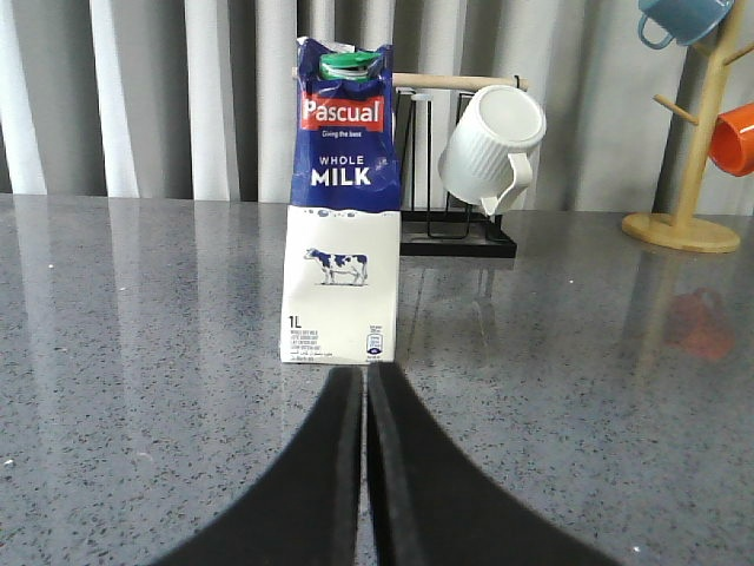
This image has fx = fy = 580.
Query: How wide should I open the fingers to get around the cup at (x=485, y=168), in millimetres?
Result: approximately 84 mm
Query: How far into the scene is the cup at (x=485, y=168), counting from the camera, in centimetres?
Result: approximately 55.8 cm
